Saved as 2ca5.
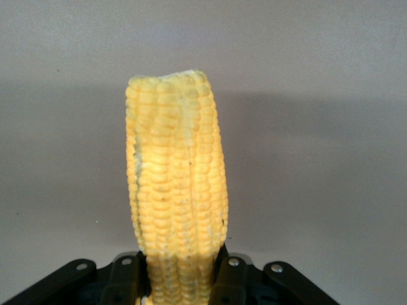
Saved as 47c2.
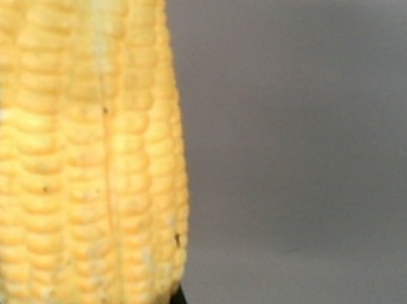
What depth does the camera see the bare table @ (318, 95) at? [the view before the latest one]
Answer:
About 8.1 inches.
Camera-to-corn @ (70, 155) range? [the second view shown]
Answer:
About 4.2 inches.
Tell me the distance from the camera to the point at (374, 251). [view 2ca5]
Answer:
About 10.2 inches.
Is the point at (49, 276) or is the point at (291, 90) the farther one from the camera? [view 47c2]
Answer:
The point at (291, 90).
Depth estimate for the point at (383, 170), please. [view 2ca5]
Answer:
About 9.0 inches.
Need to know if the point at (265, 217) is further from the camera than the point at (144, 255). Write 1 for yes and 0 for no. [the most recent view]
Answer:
1
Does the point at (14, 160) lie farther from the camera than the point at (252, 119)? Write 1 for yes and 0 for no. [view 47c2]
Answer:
0
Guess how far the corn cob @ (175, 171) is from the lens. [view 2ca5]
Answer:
About 4.3 inches.
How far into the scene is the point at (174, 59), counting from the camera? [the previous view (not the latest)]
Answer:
About 7.8 inches.
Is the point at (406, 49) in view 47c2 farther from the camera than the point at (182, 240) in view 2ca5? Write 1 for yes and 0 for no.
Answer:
1
